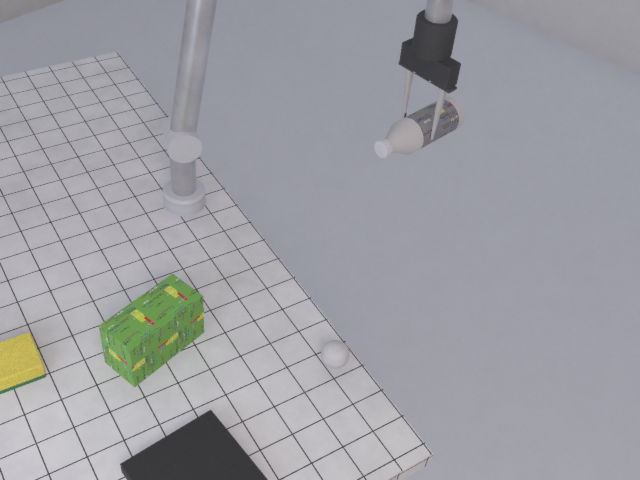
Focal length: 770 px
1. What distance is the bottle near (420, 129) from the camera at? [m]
1.30 m
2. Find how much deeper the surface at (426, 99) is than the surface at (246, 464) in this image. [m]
2.26 m
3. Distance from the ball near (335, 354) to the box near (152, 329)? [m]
0.25 m
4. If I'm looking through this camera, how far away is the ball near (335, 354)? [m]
1.05 m
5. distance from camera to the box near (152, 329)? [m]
0.99 m
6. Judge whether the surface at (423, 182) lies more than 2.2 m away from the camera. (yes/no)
yes
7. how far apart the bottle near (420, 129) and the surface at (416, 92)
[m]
1.99 m
